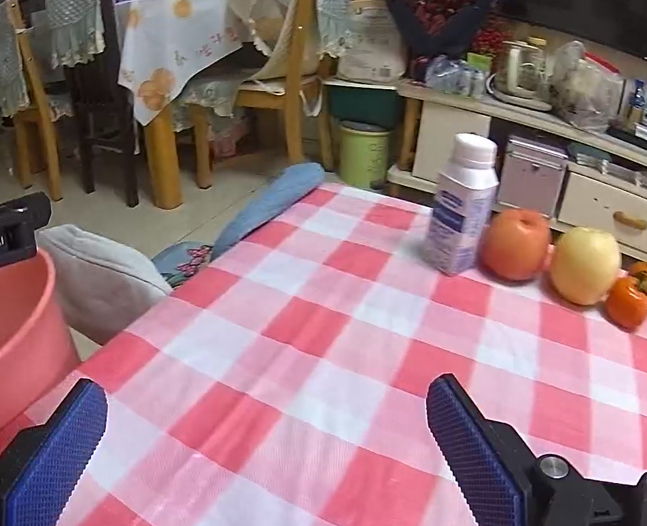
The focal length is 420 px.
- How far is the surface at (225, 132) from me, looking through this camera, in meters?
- about 1.670 meters
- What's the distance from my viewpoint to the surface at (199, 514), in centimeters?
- about 19.9 centimeters
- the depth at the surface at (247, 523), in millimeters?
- about 199 millimeters
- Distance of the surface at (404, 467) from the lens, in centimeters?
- about 23.6 centimeters
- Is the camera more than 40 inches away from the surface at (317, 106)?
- yes
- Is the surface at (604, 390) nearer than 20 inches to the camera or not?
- yes
